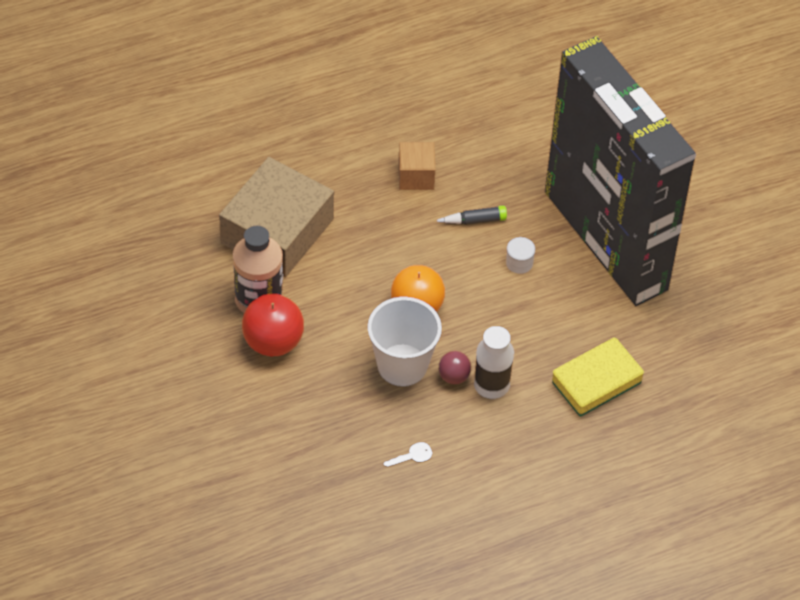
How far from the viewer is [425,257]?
10.268 feet

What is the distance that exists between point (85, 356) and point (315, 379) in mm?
277

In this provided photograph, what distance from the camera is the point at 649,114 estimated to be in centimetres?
291.9

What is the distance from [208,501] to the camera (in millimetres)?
2920

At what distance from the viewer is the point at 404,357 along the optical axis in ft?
9.670

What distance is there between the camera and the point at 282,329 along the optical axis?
2989 millimetres

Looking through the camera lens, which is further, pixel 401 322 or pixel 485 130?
pixel 485 130

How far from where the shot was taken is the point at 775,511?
115.53 inches

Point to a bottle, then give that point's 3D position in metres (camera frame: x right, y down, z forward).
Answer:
(256, 267), at (-0.169, -0.038, 2.996)

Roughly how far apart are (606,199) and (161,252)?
0.551 metres

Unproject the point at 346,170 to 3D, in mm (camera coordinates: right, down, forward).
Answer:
(-68, -164, 3205)

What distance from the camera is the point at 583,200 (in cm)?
309.7

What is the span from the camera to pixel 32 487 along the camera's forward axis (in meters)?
2.924

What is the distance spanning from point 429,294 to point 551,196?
0.804ft

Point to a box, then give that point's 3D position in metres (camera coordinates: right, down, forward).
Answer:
(618,170), at (0.256, -0.152, 2.972)

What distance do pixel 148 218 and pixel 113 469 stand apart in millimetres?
365

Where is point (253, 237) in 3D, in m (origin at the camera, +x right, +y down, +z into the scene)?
(-0.172, -0.073, 2.982)

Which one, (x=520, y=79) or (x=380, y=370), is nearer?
(x=380, y=370)
